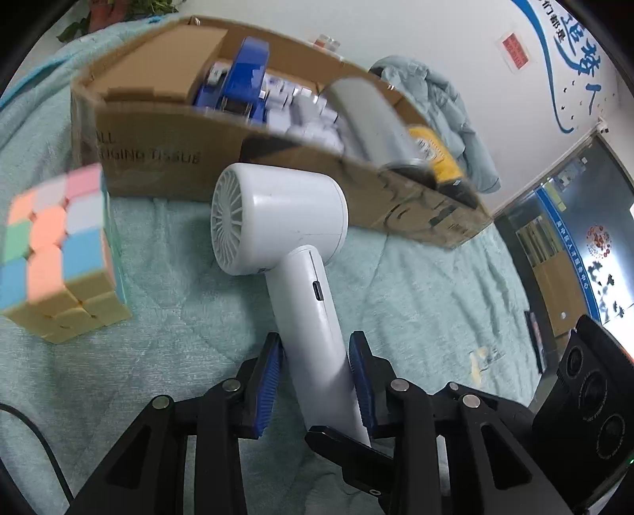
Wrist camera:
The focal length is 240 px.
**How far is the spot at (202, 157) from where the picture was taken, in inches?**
Estimated at 4.8 in.

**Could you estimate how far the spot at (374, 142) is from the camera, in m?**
I'd say 0.178 m.

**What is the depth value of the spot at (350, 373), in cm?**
10.8 cm from the camera.

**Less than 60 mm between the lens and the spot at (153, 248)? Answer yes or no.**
No

